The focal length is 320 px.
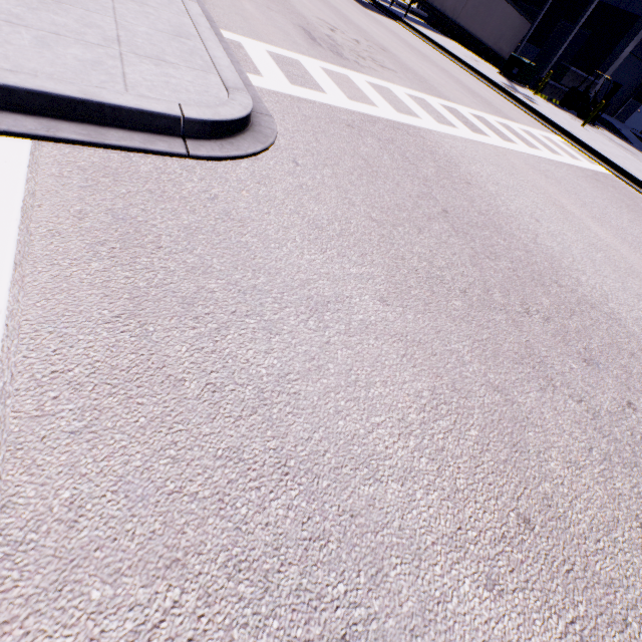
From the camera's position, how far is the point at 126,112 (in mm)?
3424

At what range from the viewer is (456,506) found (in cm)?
218

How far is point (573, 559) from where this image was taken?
2223 millimetres

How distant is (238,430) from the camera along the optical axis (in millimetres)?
2010

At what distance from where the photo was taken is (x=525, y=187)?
24.5 ft

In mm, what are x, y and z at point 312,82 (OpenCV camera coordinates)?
(-185, -5181, 6980)

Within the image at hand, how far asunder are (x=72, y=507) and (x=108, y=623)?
20.5 inches

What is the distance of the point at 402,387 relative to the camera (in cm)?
265

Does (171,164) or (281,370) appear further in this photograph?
(171,164)

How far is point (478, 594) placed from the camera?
1894 mm

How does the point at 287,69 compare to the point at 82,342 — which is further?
the point at 287,69

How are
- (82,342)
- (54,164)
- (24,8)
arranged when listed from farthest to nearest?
(24,8), (54,164), (82,342)

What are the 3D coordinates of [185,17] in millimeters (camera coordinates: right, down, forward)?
(-2517, -5620, 5945)

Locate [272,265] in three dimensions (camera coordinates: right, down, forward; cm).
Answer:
(-46, -53, 304)

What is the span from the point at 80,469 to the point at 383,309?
2555mm

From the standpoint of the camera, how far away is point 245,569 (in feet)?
5.29

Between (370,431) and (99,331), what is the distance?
1960 millimetres

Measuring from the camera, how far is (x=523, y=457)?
2.62 metres

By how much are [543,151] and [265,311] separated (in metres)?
12.6

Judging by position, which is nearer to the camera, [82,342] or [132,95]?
[82,342]

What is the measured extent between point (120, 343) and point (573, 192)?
11.1 m

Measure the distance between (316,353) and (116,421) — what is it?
1387mm

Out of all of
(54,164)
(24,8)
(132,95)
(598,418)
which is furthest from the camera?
(24,8)
